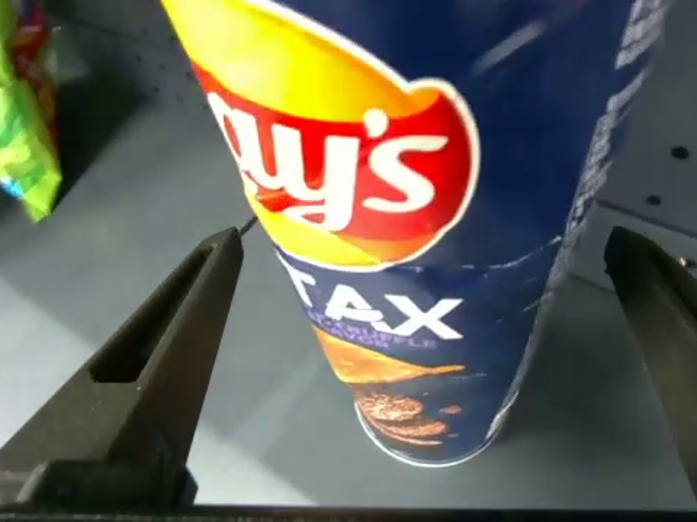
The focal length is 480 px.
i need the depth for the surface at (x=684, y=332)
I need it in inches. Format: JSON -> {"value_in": 3.3}
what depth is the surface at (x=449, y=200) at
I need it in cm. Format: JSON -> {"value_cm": 6.1}
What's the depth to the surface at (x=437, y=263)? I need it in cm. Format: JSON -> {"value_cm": 7.2}
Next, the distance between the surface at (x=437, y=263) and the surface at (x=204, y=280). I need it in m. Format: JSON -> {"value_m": 0.051}
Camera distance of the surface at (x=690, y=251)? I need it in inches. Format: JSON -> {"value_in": 7.0}
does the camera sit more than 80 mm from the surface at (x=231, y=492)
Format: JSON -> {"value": true}
